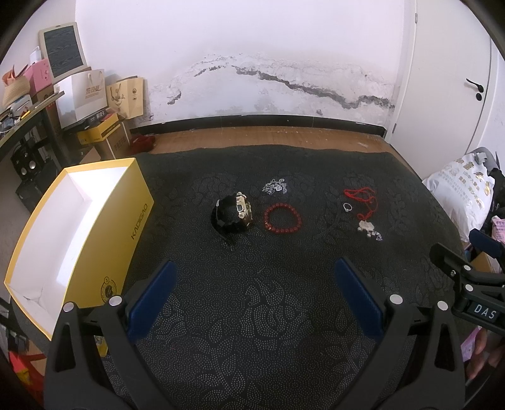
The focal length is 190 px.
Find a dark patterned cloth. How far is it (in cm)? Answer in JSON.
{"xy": [256, 328], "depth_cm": 20.5}
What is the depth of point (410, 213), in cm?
32.9
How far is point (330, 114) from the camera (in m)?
1.465
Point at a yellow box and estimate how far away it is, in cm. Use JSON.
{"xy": [95, 134], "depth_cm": 89.0}
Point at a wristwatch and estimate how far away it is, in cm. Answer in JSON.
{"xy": [237, 218], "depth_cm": 28.5}
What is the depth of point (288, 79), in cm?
125.4
